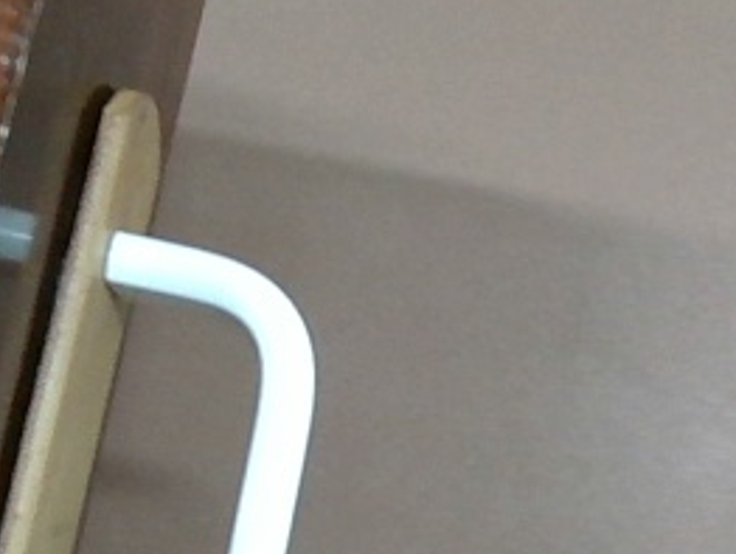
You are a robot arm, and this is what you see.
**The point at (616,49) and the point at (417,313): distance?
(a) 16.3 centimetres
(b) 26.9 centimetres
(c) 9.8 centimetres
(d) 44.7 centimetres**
c

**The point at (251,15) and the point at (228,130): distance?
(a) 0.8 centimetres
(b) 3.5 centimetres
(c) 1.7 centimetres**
b

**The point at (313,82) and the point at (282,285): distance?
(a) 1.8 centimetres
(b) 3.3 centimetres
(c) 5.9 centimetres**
c

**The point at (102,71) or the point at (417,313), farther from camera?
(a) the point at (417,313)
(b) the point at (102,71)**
a

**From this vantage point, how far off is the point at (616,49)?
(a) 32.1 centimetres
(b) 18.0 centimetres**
a

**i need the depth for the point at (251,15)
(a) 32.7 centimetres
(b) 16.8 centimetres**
a

